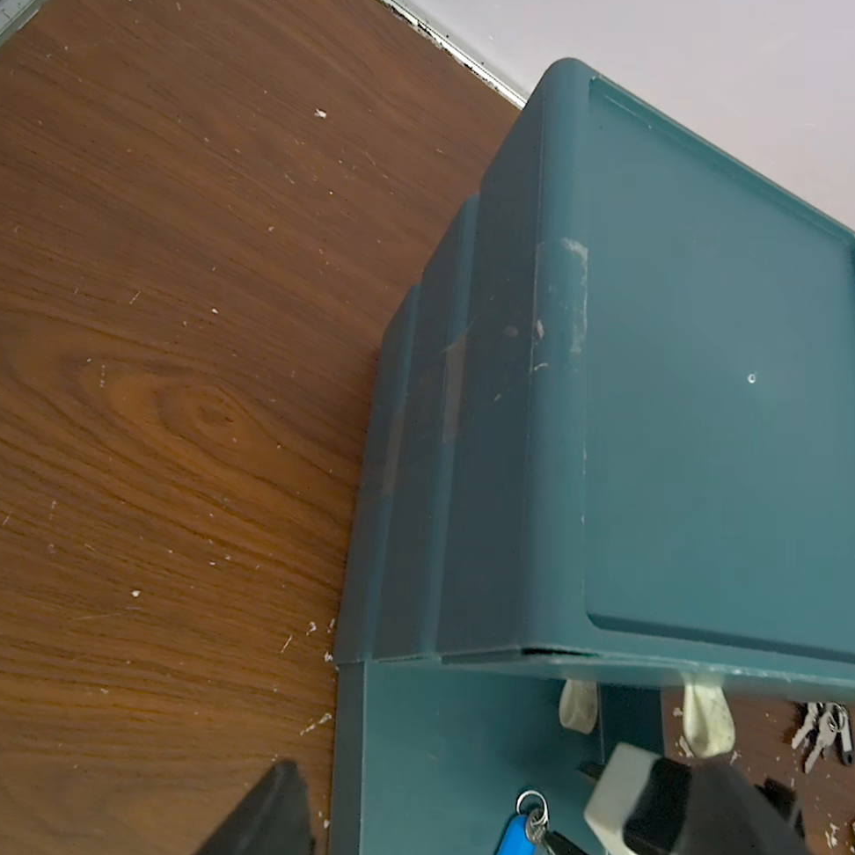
- How far across, left or right, is the blue-tagged key at <522, 851> from the jaws?
- 0.6 inches right
- Approach-axis distance from fingertips to the blue-tagged key at <522, 851>, please.
a: 10.5 inches b: 5.8 inches c: 1.8 inches d: 3.2 inches
- b
- In this wrist-cam shot, should you move up or down to point straight at the blue-tagged key at <522, 851>?
a: down b: up
- a
